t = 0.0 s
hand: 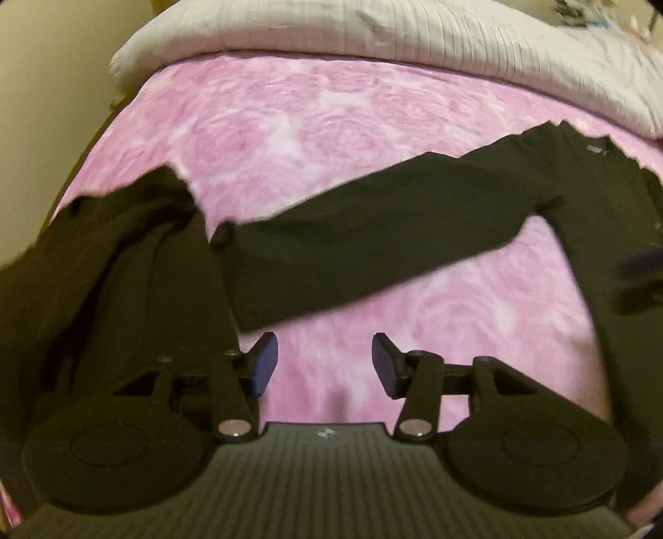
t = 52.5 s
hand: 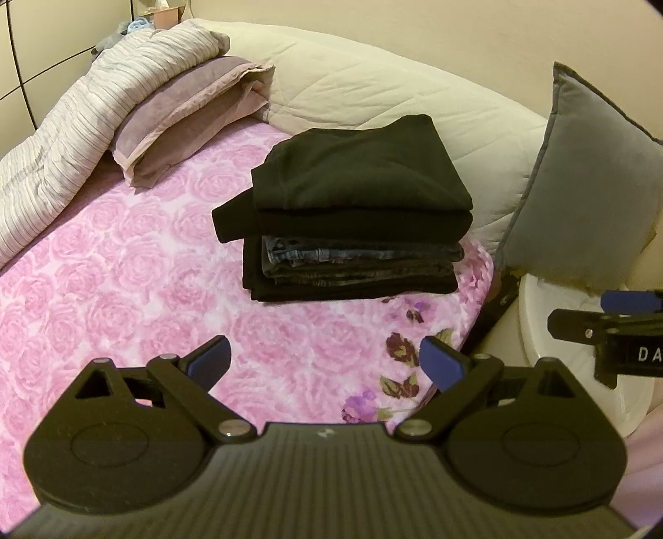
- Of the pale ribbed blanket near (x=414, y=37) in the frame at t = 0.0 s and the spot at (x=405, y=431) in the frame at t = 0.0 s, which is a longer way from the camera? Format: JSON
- {"answer": "pale ribbed blanket near (x=414, y=37) in the frame at t = 0.0 s"}
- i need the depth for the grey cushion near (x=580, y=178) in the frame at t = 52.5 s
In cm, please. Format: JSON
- {"answer_cm": 38.6}
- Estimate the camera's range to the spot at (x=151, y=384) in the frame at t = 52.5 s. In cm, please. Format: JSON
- {"answer_cm": 8.4}
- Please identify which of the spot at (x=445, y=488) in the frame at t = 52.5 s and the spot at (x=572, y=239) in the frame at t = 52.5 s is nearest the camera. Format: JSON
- {"answer": "spot at (x=445, y=488) in the frame at t = 52.5 s"}
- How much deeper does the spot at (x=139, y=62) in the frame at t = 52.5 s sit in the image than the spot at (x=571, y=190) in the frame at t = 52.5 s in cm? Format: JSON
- {"answer_cm": 7.2}
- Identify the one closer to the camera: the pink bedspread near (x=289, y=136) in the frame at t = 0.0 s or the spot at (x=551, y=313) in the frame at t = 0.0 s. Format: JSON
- {"answer": "spot at (x=551, y=313) in the frame at t = 0.0 s"}
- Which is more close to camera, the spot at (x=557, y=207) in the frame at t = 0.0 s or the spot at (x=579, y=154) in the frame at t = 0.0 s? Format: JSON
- {"answer": "spot at (x=557, y=207) in the frame at t = 0.0 s"}
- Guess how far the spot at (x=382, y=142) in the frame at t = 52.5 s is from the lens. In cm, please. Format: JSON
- {"answer_cm": 48.9}
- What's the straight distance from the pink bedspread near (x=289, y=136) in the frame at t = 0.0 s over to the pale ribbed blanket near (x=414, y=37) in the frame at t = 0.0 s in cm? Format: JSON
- {"answer_cm": 33.9}
